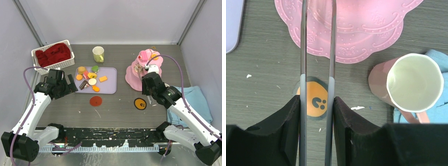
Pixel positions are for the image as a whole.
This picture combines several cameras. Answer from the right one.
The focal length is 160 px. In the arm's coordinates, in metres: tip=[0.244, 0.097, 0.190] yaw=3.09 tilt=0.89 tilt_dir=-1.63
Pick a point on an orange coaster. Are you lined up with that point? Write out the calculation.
Orange coaster: pixel (314, 100)
Where the gripper would land if it went straight down: (317, 90)
Error right in the picture ≈ -0.006 m
Error up in the picture ≈ -0.020 m
Picture right, in the arm's axes = (cos(yaw), sin(yaw)) = (cos(3.09), sin(3.09)) = (-0.999, 0.052)
Picture up, in the arm's axes = (-sin(yaw), cos(yaw)) = (-0.052, -0.999)
Move = error right · picture right + error up · picture up = -0.006 · (-0.999, 0.052) + (-0.020) · (-0.052, -0.999) = (0.007, 0.020) m
New position = tip + move = (0.244, 0.097) + (0.007, 0.020) = (0.251, 0.117) m
Length of the move = √(0.007² + 0.020²) = 0.021 m
Lined up (within 0.02 m)? 0.021 ≥ 0.02, so no
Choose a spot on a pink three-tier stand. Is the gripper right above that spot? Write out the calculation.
Pink three-tier stand: pixel (342, 38)
Where the gripper would land if it went straight down: (317, 90)
Error right in the picture ≈ 0.051 m
Error up in the picture ≈ 0.106 m
Picture right, in the arm's axes = (cos(yaw), sin(yaw)) = (cos(3.09), sin(3.09)) = (-0.999, 0.052)
Picture up, in the arm's axes = (-sin(yaw), cos(yaw)) = (-0.052, -0.999)
Move = error right · picture right + error up · picture up = 0.051 · (-0.999, 0.052) + 0.106 · (-0.052, -0.999) = (-0.056, -0.103) m
New position = tip + move = (0.244, 0.097) + (-0.056, -0.103) = (0.188, -0.006) m
Length of the move = √((-0.056)² + (-0.103)²) = 0.117 m
Lined up (within 0.02 m)? 0.117 ≥ 0.02, so no
